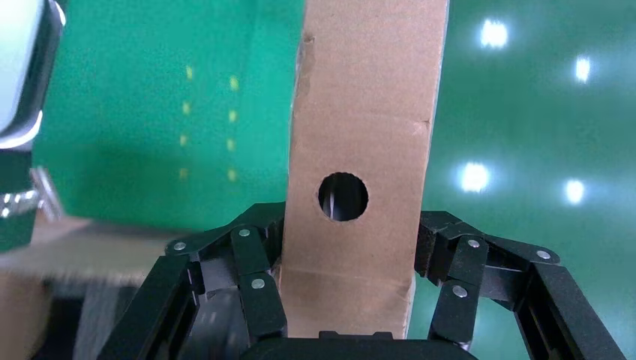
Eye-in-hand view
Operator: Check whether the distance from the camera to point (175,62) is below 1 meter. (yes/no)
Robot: yes
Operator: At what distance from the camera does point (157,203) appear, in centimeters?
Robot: The camera is 55.9 centimeters from point (157,203).
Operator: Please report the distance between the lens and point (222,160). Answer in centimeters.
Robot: Its depth is about 59.0 centimeters.
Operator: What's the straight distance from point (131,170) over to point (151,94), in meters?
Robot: About 0.138 meters apart.
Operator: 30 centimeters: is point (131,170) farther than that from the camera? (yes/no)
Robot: yes
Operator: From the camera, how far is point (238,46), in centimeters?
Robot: About 60.0 centimeters from the camera.
